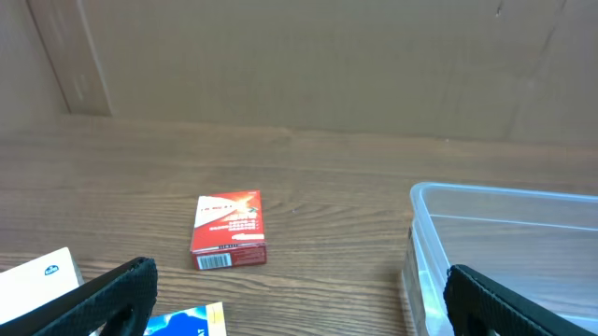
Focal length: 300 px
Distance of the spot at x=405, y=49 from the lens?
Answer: 533 mm
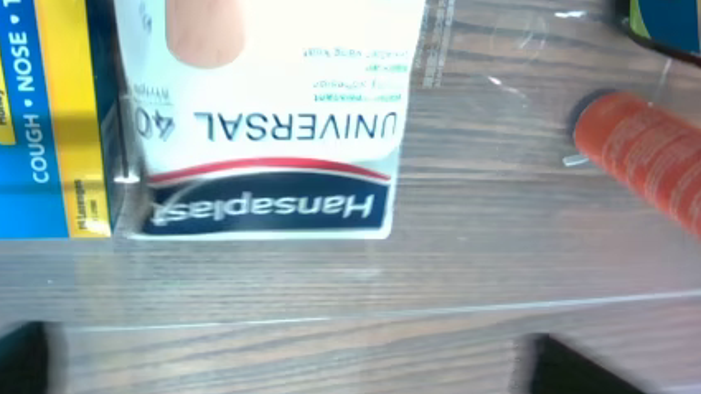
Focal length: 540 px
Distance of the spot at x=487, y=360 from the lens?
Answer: 278 mm
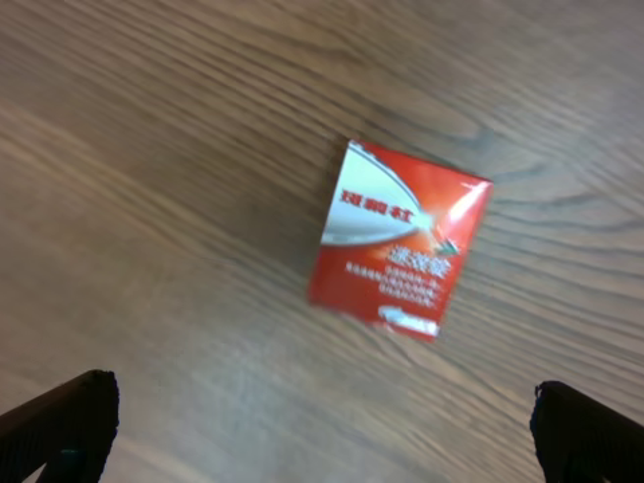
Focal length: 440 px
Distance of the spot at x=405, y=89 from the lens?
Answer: 231 mm
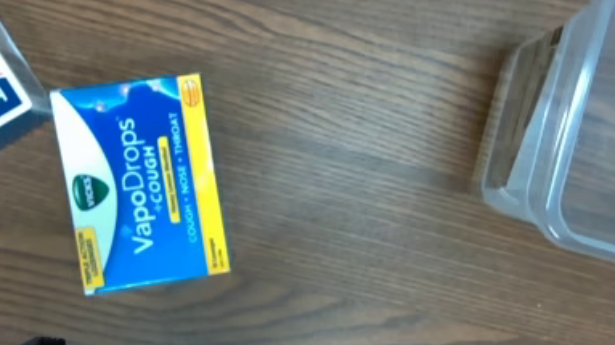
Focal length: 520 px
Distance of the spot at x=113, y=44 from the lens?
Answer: 308 mm
